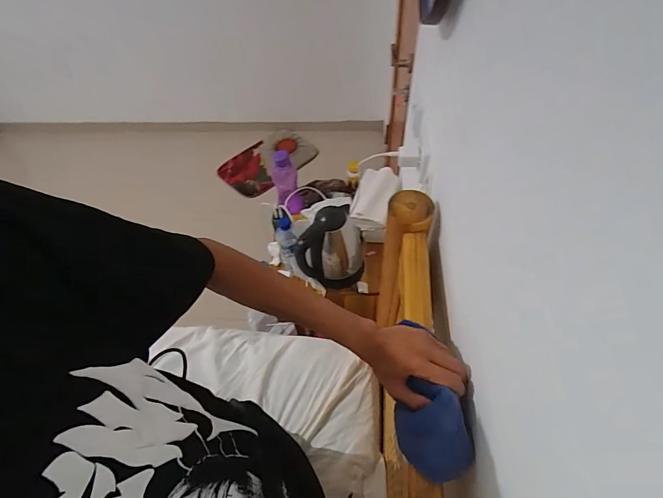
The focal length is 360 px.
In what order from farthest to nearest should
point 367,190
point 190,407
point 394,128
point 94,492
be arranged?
1. point 394,128
2. point 367,190
3. point 190,407
4. point 94,492

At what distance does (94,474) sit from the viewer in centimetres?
23.4

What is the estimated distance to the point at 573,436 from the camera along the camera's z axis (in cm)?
47.0

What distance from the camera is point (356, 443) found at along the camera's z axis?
0.873 metres

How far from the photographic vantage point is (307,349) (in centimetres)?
98.4

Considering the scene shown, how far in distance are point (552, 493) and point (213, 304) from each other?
1361 millimetres

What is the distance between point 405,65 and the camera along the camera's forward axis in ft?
3.434

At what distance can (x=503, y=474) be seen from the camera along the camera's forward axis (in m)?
0.488

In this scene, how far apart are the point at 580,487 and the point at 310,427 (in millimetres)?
597

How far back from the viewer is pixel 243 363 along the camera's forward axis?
3.249 feet

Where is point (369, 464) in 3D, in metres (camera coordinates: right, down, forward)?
(0.088, 0.502, 0.847)

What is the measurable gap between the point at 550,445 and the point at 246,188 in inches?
76.59

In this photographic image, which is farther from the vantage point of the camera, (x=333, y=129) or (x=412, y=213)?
(x=333, y=129)

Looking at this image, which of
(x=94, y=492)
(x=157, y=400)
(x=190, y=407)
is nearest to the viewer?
(x=94, y=492)

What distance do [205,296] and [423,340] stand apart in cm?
132.6

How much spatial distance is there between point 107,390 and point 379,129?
2359 mm

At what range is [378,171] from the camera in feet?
3.871

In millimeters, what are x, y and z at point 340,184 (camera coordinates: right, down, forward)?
(30, -225, 1254)

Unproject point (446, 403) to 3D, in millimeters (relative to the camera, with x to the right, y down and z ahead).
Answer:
(124, 165, 388)

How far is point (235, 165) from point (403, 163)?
5.634 ft

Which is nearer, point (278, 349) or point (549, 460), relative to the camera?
point (549, 460)

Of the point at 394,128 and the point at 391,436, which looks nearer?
the point at 391,436

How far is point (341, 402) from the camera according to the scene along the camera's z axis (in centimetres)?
91.4
